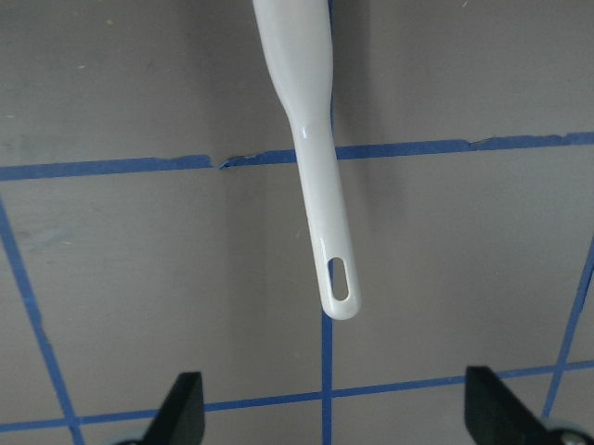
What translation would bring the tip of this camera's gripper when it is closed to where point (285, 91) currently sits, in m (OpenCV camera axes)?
(-0.021, -0.147, 0.127)

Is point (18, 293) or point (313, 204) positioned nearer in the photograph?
point (313, 204)

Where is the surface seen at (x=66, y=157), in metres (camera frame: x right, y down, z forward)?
(-0.192, -0.056, 0.357)

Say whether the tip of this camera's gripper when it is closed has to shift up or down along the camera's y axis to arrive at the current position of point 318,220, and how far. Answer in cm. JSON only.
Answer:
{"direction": "up", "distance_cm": 6.0}

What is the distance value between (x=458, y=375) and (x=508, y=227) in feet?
0.557

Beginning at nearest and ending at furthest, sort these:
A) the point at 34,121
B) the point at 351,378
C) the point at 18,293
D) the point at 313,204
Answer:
1. the point at 313,204
2. the point at 34,121
3. the point at 18,293
4. the point at 351,378

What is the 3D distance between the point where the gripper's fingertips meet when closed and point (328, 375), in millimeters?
307

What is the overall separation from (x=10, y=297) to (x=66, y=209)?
0.353ft

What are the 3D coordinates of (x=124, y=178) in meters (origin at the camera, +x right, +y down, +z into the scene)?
(-0.147, -0.039, 0.366)

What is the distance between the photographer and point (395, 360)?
17.63 inches

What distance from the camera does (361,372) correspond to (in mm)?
450

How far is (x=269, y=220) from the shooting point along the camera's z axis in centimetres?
38.7

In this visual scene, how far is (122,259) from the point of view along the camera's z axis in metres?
0.391

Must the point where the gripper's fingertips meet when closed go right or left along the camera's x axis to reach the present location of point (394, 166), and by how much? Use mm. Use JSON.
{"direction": "right", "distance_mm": 72}

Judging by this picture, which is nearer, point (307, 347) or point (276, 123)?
point (276, 123)

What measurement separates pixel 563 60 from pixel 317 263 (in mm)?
265

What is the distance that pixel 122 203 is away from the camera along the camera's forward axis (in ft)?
1.224

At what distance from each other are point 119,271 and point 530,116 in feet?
1.272

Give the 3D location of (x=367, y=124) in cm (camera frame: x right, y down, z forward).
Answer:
(5.7, -8.3, 35.9)

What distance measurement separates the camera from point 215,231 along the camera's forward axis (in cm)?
38.7

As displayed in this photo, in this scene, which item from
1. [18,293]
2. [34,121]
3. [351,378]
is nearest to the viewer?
[34,121]

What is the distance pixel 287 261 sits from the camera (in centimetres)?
40.2

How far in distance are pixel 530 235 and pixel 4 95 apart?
1.541 feet

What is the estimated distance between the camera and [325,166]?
29.3 centimetres

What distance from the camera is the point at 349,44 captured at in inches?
13.12

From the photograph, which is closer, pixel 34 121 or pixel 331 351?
pixel 34 121

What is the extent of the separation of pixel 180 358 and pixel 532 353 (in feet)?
1.201
